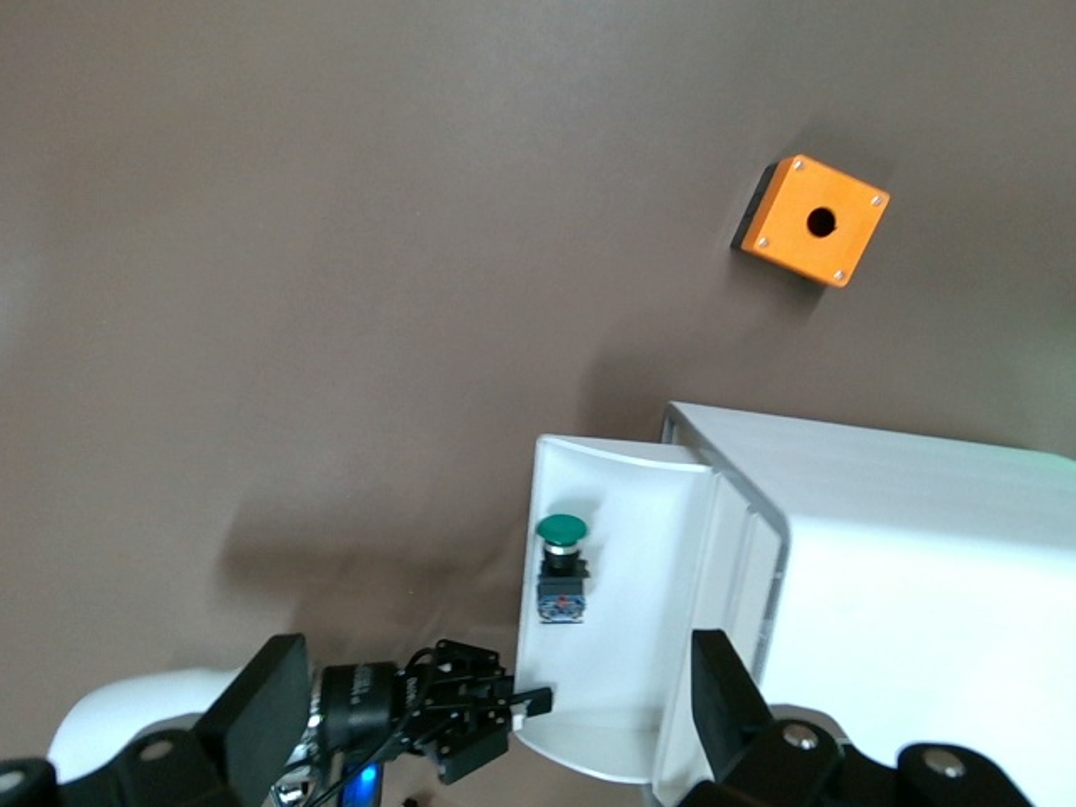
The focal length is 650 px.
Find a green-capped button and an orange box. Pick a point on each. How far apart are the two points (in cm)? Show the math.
Green-capped button: at (562, 530), depth: about 47.9 cm
Orange box: at (812, 217), depth: about 48.1 cm
Difference in the image plane: about 29.7 cm
Depth difference = 48.1 - 47.9 = 0.2 cm
Total distance = sqrt(difference in the image plane^2 + depth difference^2) = sqrt(29.7^2 + 0.2^2) = 29.7 cm
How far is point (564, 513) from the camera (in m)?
0.501
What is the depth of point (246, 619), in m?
0.622
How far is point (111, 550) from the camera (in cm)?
60.1
